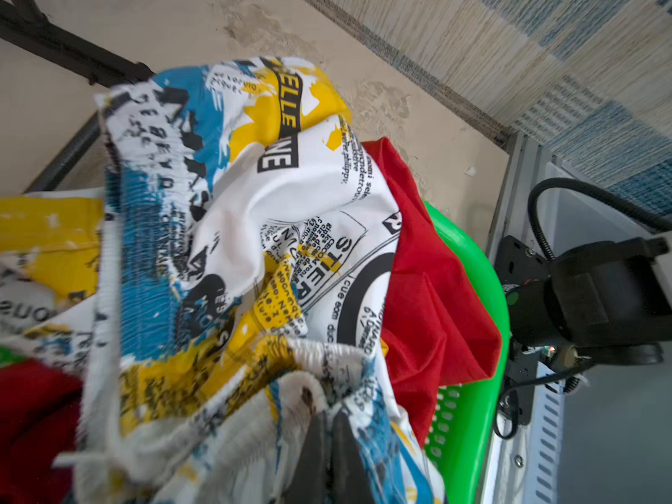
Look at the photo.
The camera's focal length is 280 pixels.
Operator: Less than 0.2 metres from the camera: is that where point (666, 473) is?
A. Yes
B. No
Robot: B.
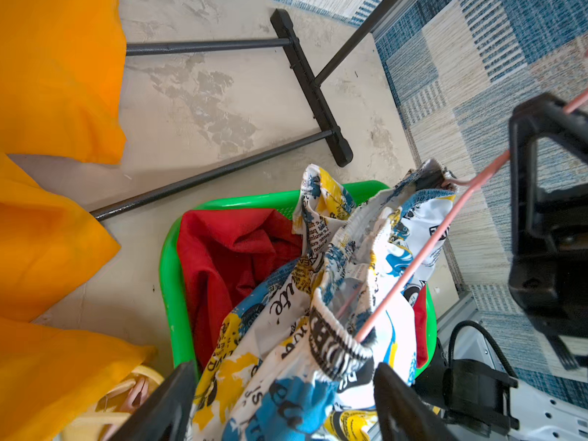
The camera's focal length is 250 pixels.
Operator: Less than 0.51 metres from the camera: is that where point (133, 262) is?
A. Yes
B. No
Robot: A.
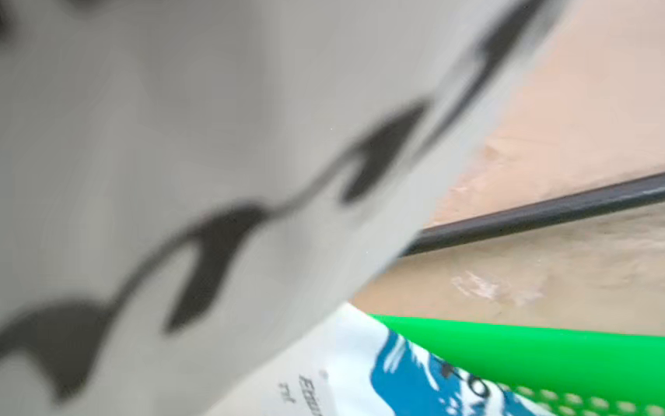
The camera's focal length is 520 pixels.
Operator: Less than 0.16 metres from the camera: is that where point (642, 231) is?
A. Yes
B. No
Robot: B.
